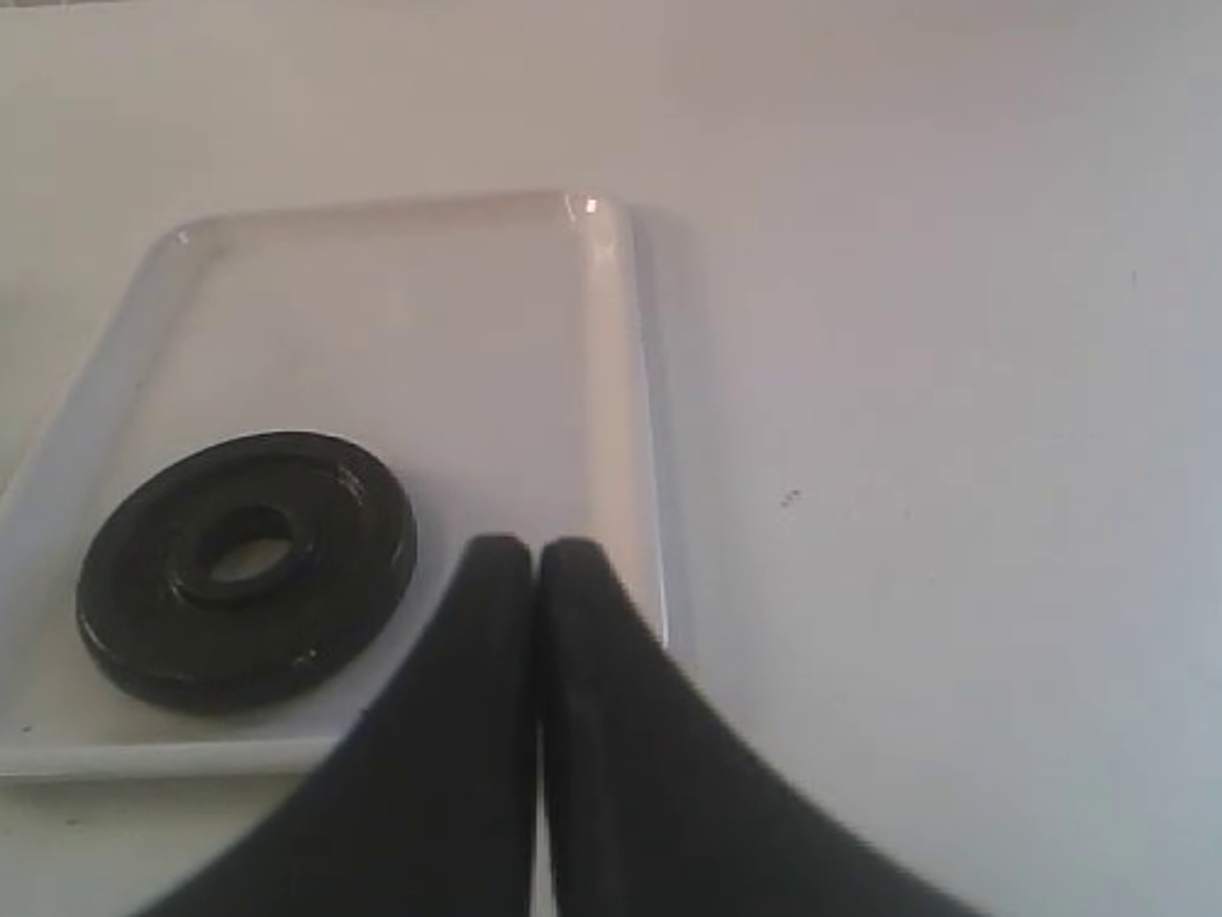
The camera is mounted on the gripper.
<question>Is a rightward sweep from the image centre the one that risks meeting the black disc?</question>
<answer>no</answer>
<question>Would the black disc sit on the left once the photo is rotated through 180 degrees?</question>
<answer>no</answer>
